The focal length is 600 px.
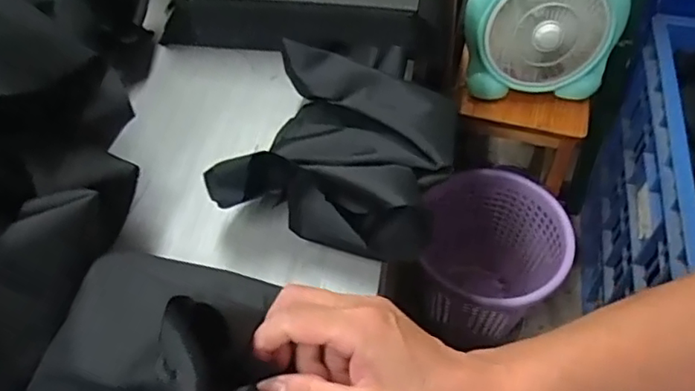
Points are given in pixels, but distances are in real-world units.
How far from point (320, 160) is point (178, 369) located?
0.719 feet

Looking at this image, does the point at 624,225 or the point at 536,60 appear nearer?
the point at 536,60

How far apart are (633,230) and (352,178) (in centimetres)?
74.5

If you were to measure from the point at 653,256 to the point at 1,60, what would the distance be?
875 millimetres

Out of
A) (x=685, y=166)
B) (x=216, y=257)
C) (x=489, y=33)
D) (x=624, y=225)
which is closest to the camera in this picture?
(x=216, y=257)

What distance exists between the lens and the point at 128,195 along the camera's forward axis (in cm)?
42.3

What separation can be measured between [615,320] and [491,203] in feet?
2.478

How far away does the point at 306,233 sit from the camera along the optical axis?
17.15 inches

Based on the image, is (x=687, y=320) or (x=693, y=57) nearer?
(x=687, y=320)

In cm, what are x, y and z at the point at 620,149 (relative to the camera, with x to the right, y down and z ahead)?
(51.1, -8.7, 111.5)

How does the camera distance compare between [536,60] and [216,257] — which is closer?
[216,257]

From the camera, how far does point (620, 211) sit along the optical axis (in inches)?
42.64

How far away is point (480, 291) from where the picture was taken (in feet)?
4.118

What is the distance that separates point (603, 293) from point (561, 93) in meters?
0.394

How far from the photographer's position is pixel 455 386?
1.044 ft

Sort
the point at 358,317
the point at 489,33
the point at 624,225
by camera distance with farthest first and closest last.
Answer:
the point at 624,225
the point at 489,33
the point at 358,317

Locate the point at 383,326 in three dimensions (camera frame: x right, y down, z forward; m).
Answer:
(0.019, 0.070, 0.319)

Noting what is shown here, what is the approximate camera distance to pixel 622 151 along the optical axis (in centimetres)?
110.4

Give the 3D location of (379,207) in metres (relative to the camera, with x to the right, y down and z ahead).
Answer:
(0.023, 0.009, 0.421)

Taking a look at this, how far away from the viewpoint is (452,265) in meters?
1.222

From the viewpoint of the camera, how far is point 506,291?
124.5 cm

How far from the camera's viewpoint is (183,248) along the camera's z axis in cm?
46.3

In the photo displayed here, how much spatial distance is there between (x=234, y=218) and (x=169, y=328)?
0.181m
